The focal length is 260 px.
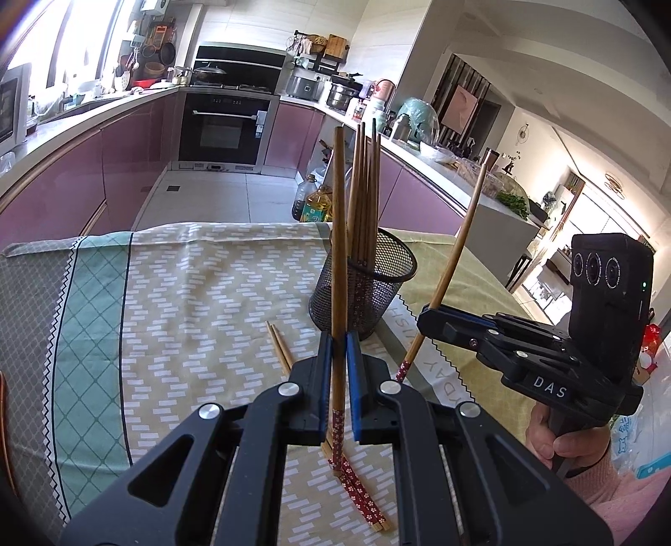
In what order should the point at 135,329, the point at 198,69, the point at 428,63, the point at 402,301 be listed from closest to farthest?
the point at 135,329, the point at 402,301, the point at 428,63, the point at 198,69

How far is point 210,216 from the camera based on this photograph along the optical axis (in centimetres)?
154.3

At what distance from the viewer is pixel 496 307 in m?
0.41

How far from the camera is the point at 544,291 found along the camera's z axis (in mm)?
3424

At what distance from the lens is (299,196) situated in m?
1.75

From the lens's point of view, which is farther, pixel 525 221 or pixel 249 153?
pixel 249 153

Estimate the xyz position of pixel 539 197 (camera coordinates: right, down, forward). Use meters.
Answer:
(4.481, -1.645, 4.255)

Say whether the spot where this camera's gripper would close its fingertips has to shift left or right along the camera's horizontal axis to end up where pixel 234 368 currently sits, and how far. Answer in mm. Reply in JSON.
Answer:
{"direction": "left", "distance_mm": 89}

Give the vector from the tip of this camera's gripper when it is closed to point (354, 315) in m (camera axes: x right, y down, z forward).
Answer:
(0.017, 0.007, 0.114)

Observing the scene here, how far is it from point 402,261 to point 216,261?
212mm

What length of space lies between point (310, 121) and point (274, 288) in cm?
222.1

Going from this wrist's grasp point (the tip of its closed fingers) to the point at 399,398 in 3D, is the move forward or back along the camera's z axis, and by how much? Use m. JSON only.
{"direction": "back", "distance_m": 0.058}

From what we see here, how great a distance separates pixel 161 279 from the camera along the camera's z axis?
234 millimetres

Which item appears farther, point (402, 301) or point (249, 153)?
point (249, 153)

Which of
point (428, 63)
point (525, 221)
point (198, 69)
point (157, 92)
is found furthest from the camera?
point (198, 69)

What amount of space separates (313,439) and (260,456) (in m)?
0.02

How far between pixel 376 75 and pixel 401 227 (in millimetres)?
1494

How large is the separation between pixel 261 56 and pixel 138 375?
8.879 ft

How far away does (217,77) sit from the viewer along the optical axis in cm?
157.8

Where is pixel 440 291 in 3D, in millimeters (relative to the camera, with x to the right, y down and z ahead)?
(67, 13, 158)

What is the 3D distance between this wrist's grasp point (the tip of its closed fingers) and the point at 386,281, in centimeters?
9.3

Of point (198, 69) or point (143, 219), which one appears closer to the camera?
point (143, 219)

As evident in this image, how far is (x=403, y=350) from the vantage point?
27.9 centimetres

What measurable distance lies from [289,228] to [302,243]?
0.03m

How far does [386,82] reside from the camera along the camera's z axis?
1.38 metres

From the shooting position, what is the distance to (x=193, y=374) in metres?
0.18

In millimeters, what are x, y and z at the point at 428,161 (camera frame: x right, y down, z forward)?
(383, -461, 964)
